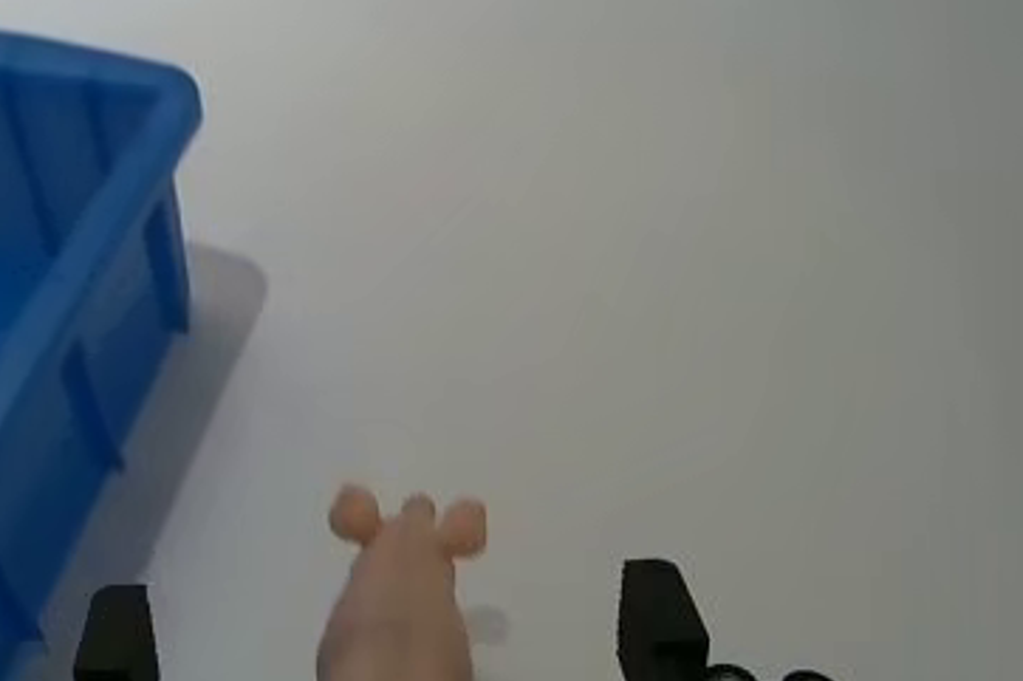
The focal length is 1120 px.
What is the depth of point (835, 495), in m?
0.27
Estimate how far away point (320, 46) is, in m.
0.40
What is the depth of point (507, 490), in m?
0.27
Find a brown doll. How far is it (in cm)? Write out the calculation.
Location: (394, 665)
Edge pixels: (318, 661), (471, 662)
Apparent size = √((471 - 318)² + (662 - 661)²) = 153 px
Real size ≈ 2.7 cm
Depth = focal length × real size / apparent size = 1120 × 2.7 / 153 = 19.8 cm
